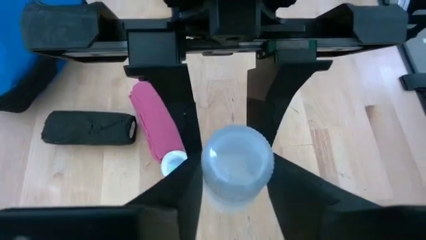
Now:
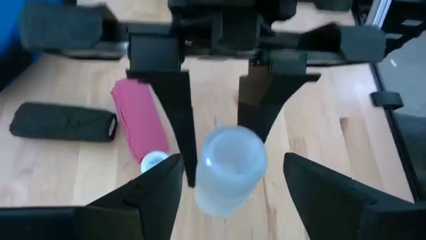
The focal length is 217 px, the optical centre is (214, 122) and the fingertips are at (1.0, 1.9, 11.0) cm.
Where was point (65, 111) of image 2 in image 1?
[88, 117]
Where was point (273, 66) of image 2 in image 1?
[279, 56]
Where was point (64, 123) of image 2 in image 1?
[88, 128]
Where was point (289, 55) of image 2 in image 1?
[296, 43]
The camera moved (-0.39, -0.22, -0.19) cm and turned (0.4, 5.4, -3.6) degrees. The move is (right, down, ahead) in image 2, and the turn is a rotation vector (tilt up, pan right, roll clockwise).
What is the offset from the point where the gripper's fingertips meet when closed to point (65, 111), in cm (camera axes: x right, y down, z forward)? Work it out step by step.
In image 1: (88, 117)
Lens distortion: small
With the camera's turn undone = (88, 117) rotated by (-0.4, -5.4, 3.6) degrees = (60, 109)
Shift in x = 60 - 65 = -5 px, too small to triangulate
Estimated depth ≈ 24.2 cm
Right of the camera ≈ -16.9 cm
Down from the camera ≈ -1.2 cm
Offset = (right, down, depth) - fingertips = (-16.9, -1.2, 24.2) - (1.0, 1.9, 11.0) = (-17.9, -3.1, 13.2) cm
Would closing now pinch that exact spot? no
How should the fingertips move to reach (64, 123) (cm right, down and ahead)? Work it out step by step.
In image 1: (88, 128)
Lens distortion: small
With the camera's turn undone = (88, 128) rotated by (-0.4, -5.4, 3.6) degrees = (59, 121)
Shift in x = 59 - 64 = -5 px, too small to triangulate
Estimated depth ≈ 23.6 cm
Right of the camera ≈ -16.6 cm
Down from the camera ≈ 0.2 cm
Offset = (right, down, depth) - fingertips = (-16.6, 0.2, 23.6) - (1.0, 1.9, 11.0) = (-17.6, -1.7, 12.6) cm
Would closing now pinch that exact spot? no
